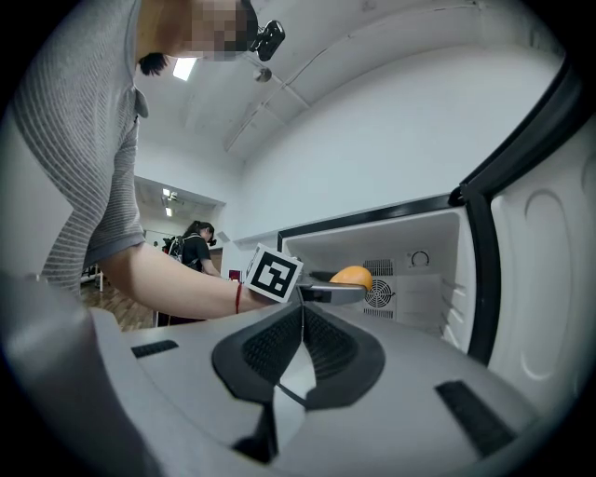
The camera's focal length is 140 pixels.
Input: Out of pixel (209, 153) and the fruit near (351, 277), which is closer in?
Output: fruit near (351, 277)
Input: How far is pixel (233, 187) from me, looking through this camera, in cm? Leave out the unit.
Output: 235.4
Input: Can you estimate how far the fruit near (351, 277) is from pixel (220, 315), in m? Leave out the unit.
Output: 0.223
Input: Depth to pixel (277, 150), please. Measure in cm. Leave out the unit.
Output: 180.5
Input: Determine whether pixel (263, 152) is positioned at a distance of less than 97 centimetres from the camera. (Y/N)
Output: N
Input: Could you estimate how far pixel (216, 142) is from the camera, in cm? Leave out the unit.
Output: 208.9
